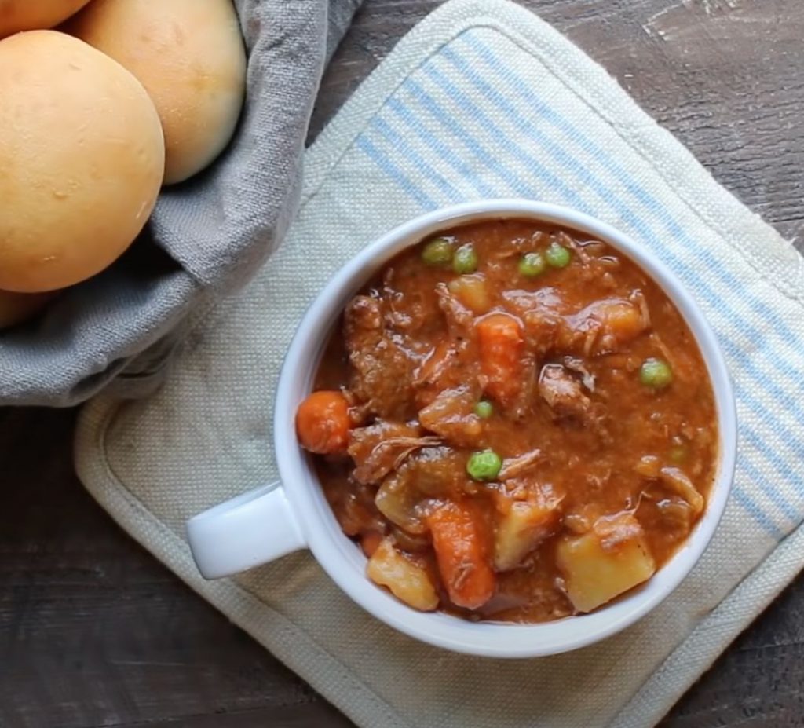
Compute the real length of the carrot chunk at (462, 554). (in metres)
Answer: 0.028 metres.
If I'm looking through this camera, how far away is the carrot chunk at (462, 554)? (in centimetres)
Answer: 45.5 centimetres.
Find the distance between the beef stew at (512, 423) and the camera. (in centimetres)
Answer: 46.0 centimetres.
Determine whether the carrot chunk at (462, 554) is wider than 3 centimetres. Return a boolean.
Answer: False
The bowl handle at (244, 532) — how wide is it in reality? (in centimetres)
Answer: 1.8 centimetres.
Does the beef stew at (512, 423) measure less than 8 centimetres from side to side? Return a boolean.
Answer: False
